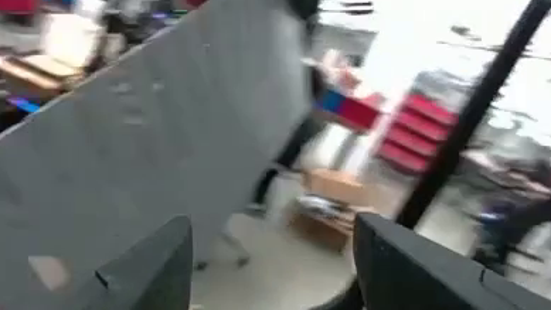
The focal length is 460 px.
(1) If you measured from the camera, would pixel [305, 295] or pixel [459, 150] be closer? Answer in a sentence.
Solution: The closer one is pixel [459, 150].
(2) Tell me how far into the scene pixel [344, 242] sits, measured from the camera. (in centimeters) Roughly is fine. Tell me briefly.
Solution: About 375 cm.
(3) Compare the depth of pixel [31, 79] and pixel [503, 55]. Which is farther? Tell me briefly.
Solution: Farther: pixel [31, 79]
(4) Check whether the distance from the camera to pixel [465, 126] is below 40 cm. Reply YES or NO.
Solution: NO
